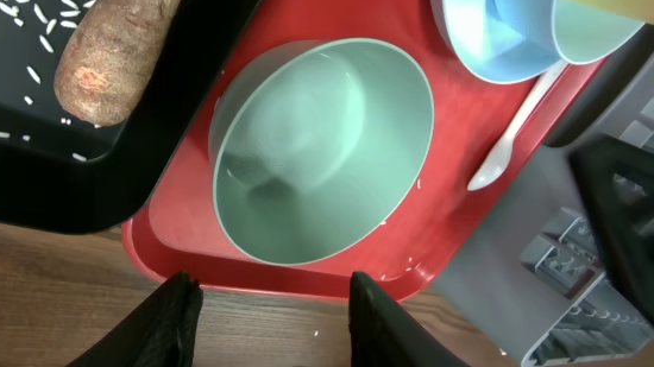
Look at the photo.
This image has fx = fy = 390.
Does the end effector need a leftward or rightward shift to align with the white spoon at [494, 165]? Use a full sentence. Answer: The white spoon at [494, 165] is positioned to the gripper's right.
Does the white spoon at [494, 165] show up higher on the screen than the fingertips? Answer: Yes.
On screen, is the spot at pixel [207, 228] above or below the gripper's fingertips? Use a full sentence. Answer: The spot at pixel [207, 228] appears above the gripper's fingertips in the photo.
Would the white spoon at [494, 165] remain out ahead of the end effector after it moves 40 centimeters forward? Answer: No.
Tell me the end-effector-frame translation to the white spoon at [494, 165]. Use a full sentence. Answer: It's 18.3 centimeters to the right, 7.6 centimeters down and 21.2 centimeters forward.
